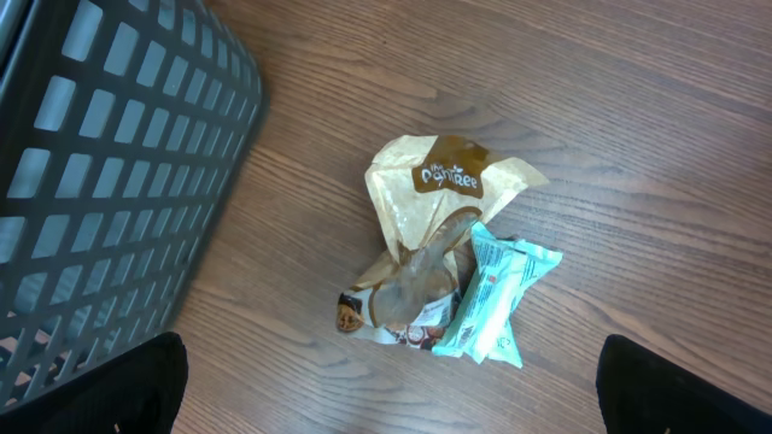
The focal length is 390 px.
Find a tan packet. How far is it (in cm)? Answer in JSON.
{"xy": [443, 185], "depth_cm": 31.3}
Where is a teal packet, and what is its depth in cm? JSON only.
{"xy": [513, 261], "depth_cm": 33.4}
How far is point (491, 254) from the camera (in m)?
0.338
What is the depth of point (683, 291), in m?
0.353
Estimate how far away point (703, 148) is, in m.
0.347
